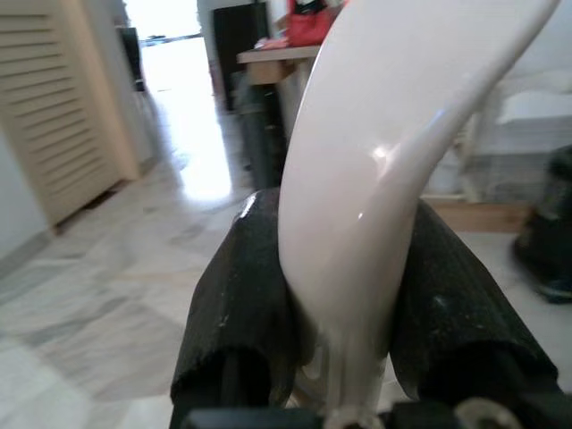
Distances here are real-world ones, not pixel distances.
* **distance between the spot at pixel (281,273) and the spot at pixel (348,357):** 2.0 centimetres
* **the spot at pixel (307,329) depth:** 6.6 centimetres
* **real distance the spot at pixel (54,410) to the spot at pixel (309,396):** 113.2 centimetres
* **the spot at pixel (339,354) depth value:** 6.6 centimetres
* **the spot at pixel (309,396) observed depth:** 7.3 centimetres
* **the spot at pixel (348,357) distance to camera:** 6.7 centimetres
